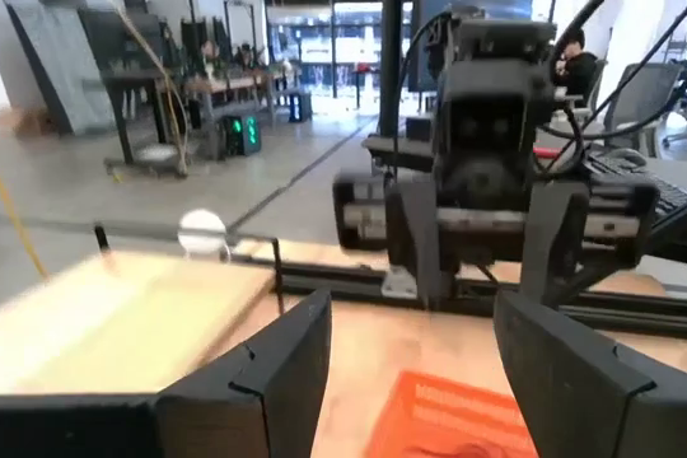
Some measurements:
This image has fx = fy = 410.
Q: How far up or down in the gripper frame must the TCP shift to be aligned with the orange basket at (448, 419)? Give it in millimeters.
A: down: 253
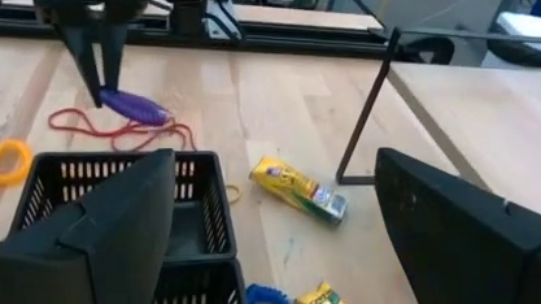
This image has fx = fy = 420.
Q: How far up or down in the gripper frame must the TCP shift to be aligned with the yellow crayon pack at (275, 176)? Give it in millimeters.
A: down: 162
